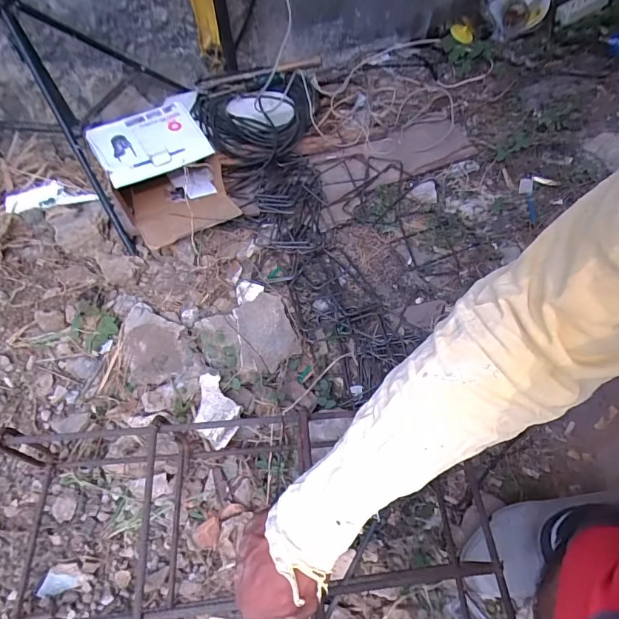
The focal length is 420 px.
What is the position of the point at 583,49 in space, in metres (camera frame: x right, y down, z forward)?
(0.893, -0.847, 1.362)

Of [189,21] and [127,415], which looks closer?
[127,415]

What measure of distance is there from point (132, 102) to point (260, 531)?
46.29 inches

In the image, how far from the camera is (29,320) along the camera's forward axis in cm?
78.8

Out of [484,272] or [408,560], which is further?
[484,272]

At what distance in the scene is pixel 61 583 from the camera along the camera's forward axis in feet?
1.867

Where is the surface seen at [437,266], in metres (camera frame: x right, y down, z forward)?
(0.275, -0.092, 0.902)

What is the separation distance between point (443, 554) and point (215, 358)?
47.1 centimetres

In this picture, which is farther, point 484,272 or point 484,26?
point 484,26

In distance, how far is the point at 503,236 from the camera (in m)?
0.942

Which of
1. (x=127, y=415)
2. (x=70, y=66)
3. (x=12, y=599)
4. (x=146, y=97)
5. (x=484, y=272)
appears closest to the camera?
(x=12, y=599)

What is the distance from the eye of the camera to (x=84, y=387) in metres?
0.747

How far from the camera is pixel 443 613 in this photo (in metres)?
0.584

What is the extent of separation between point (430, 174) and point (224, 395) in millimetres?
746

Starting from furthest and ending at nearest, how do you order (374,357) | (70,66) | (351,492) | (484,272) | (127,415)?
(70,66) → (484,272) → (374,357) → (127,415) → (351,492)

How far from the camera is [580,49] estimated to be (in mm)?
1361

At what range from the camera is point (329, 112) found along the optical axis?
114.8cm

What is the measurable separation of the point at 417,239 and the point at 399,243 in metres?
0.041

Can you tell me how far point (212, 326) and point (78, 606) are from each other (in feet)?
1.445

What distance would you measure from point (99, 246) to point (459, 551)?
2.950 ft

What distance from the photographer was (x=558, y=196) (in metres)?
0.992

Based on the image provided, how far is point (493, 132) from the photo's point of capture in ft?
3.765

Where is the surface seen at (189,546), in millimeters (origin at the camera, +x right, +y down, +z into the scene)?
(-174, 345, 611)
